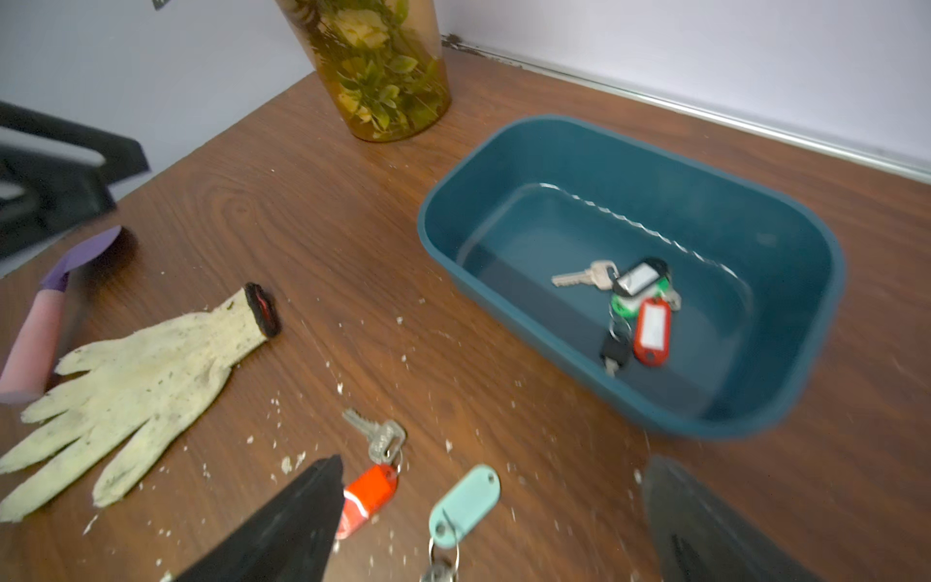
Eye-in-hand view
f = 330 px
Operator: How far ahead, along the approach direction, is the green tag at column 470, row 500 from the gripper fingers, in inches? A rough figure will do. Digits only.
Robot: 3
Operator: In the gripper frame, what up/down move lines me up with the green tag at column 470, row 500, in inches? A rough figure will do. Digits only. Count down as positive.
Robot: 5
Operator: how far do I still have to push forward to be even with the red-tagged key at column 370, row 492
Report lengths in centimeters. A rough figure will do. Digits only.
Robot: 7
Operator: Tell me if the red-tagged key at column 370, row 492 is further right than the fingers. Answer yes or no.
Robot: no
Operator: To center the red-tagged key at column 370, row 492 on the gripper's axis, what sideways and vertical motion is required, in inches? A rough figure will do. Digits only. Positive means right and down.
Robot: -3, 5
